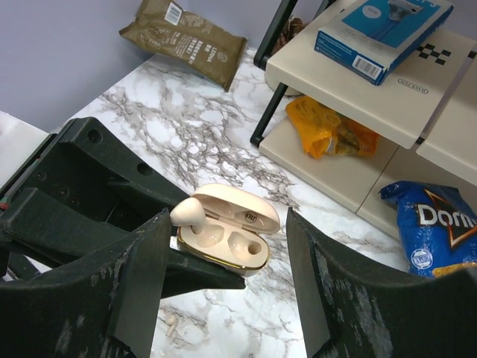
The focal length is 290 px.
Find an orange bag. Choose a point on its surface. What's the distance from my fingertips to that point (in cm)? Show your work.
Where the fingertips would meet: pixel (228, 219), depth ≈ 14.9 cm
Orange bag: pixel (326, 132), depth ≈ 52.3 cm
Ahead = object depth − fingertip depth = 52.3 − 14.9 = 37.4 cm
Right of the fingertips ≈ 16.0 cm
Down from the fingertips ≈ -10.6 cm
Straight-line distance = √(ahead² + right² + down²) = √(37.4² + 16.0² + (-10.6)²) = 42.0 cm
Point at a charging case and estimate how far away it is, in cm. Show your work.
Location: (229, 242)
Opposite edges: (216, 263), (243, 191)
Apparent size = √((243 − 216)² + (263 − 191)²) = 77 px
Actual size ≈ 4.2 cm
Distance = focal length × actual size / apparent size = 290 × 4.2 / 77 = 15.8 cm
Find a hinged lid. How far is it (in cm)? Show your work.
Location: (226, 201)
Opposite edges: (195, 190), (279, 223)
Apparent size = √((279 − 195)² + (223 − 190)²) = 90 px
Actual size ≈ 4.9 cm
Distance = focal length × actual size / apparent size = 290 × 4.9 / 90 = 15.8 cm
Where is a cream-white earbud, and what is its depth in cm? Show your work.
Location: (189, 212)
Opposite edges: (174, 208), (205, 219)
Apparent size = √((205 − 174)² + (219 − 208)²) = 33 px
Actual size ≈ 1.8 cm
Distance = focal length × actual size / apparent size = 290 × 1.8 / 33 = 15.8 cm
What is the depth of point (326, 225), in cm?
54.7
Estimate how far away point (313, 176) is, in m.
0.566
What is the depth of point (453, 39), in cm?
45.6
